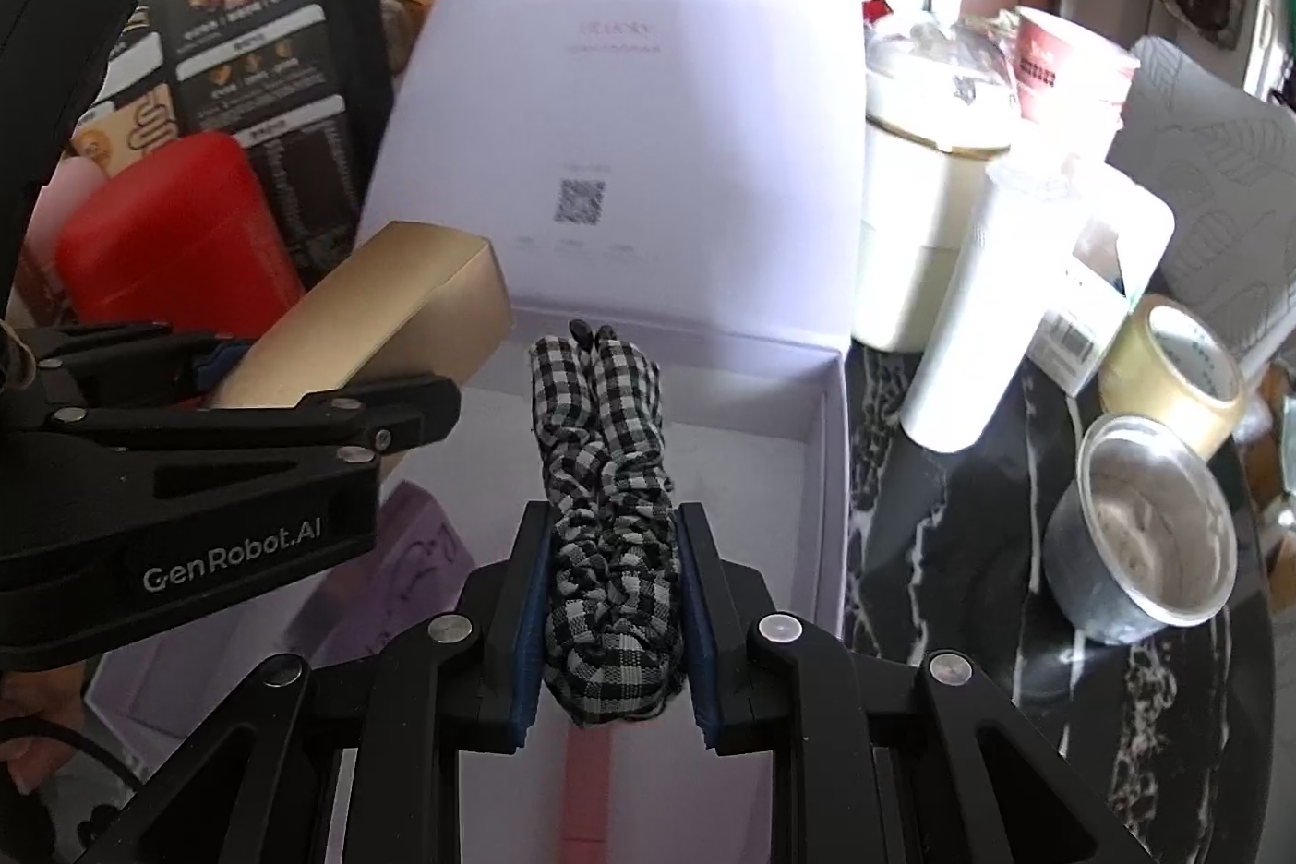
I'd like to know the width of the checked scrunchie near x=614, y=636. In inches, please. 0.9
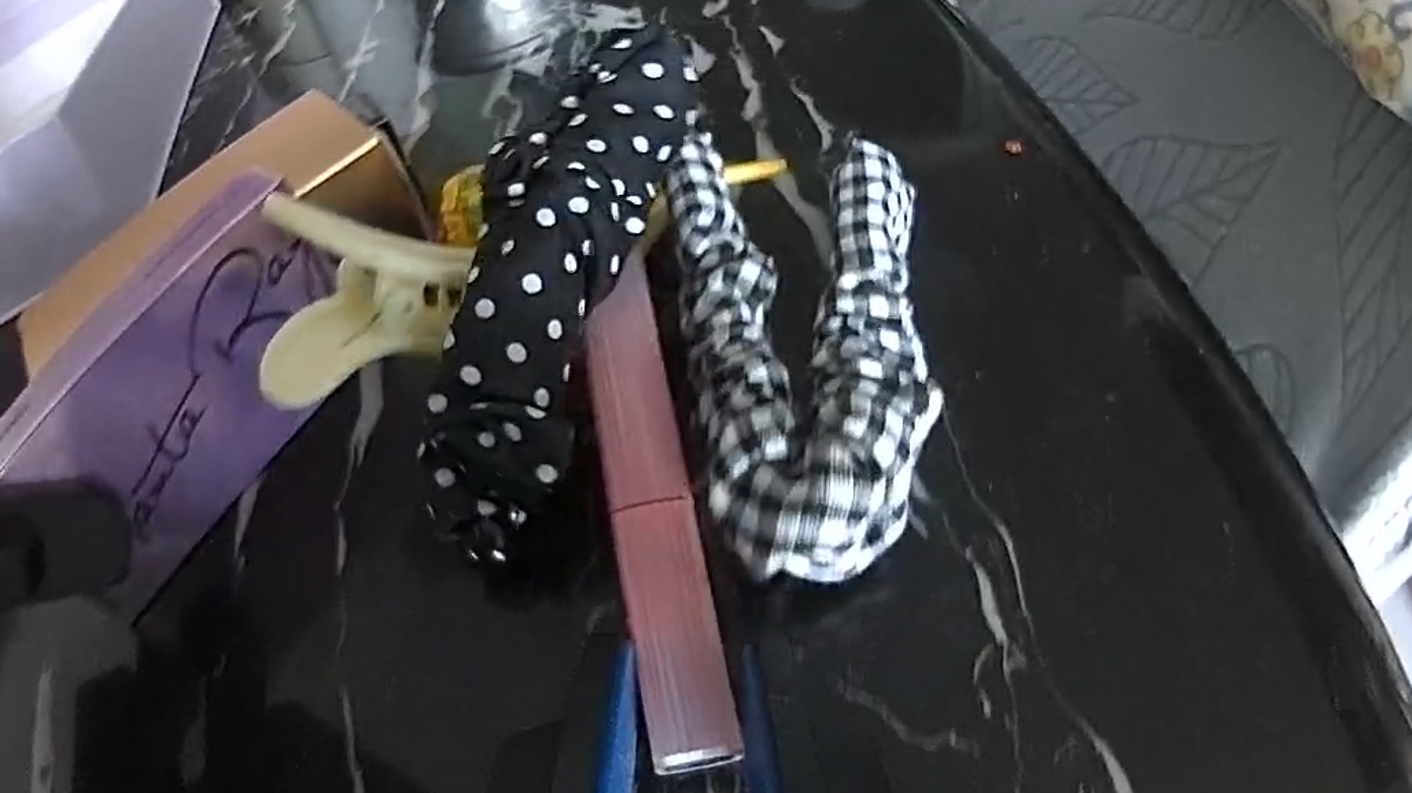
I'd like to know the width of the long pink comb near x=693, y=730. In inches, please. 0.5
